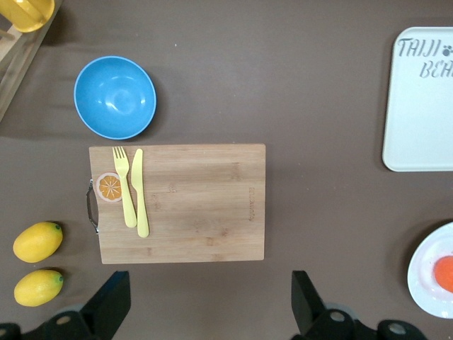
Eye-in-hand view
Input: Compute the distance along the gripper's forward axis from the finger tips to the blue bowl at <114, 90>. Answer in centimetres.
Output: 34.3 centimetres along the approach axis.
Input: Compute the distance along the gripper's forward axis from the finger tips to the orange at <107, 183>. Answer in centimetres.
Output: 35.6 centimetres along the approach axis.
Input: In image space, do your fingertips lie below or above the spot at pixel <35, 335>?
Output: In the frame, the fingertips are above the spot at pixel <35, 335>.
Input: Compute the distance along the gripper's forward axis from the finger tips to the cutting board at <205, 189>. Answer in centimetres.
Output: 36.6 centimetres along the approach axis.
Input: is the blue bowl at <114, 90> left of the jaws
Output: yep
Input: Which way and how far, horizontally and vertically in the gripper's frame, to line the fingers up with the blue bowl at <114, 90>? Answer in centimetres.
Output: You'd move 19.6 centimetres left and 18.1 centimetres up.
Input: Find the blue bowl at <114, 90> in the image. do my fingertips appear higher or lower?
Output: The fingertips are lower in the image.
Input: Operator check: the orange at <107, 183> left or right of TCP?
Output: Left, judging by the image.
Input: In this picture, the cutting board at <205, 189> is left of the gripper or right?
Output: Left, I think.
